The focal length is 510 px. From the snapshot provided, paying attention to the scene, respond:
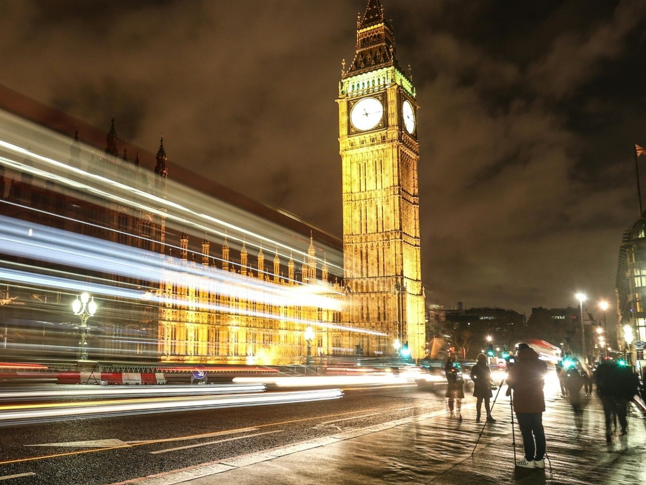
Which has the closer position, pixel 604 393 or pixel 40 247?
pixel 604 393

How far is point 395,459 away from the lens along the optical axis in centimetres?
798

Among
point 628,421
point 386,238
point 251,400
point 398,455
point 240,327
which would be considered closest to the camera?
point 398,455

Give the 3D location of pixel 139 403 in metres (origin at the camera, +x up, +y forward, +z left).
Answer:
(-5.15, 16.63, 5.86)

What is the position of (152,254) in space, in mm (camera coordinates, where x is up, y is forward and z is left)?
(-1242, 51309, 16738)

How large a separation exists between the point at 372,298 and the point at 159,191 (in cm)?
3104

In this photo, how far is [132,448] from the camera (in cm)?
873

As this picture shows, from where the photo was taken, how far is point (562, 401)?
2064cm

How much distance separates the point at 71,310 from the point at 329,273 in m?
36.4

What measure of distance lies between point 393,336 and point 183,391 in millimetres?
50688

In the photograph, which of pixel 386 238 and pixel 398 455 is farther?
pixel 386 238

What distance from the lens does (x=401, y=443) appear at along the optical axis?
9.41m

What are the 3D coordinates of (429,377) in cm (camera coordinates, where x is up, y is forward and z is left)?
(-748, 2797, -589)

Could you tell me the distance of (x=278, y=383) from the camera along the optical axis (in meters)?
28.3

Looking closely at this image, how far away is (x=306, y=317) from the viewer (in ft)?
225

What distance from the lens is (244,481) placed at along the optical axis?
643 centimetres

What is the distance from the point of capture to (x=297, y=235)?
73658mm

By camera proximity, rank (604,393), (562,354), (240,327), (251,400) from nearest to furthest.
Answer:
1. (604,393)
2. (251,400)
3. (562,354)
4. (240,327)

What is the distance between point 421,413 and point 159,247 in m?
44.5

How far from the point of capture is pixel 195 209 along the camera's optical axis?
54.0 metres

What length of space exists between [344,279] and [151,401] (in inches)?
2215

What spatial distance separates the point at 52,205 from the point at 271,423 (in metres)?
45.6

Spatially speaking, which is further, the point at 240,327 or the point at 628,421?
the point at 240,327
